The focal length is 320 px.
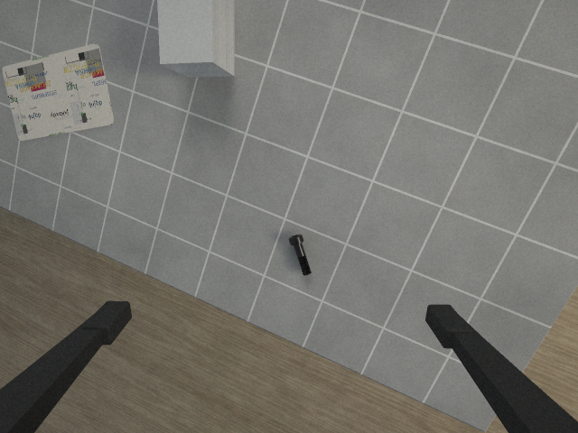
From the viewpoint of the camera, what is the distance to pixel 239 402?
100.0cm

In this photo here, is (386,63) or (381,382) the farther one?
(381,382)

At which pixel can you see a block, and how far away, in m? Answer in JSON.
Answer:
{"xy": [197, 37], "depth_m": 0.174}

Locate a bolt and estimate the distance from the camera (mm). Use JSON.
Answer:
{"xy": [300, 253], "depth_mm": 206}

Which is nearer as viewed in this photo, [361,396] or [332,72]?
[332,72]

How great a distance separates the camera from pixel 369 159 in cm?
19.5

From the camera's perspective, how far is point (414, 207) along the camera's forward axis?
0.19 m

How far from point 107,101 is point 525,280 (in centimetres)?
29.0

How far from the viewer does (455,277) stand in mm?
196

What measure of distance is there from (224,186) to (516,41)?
183mm

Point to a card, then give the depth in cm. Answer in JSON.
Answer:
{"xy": [59, 93], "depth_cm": 23.3}

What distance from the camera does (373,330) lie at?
212mm

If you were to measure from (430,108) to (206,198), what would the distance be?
0.15 meters

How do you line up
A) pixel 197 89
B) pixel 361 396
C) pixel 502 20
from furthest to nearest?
pixel 361 396
pixel 197 89
pixel 502 20

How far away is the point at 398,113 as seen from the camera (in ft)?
0.61

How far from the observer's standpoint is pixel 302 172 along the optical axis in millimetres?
205

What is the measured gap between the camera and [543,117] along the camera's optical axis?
0.17 m

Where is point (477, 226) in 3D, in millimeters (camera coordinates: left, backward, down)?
(-109, -188, 6)

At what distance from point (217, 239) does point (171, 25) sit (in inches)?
5.13

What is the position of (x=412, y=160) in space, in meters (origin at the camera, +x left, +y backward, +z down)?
(-0.072, -0.190, -0.033)
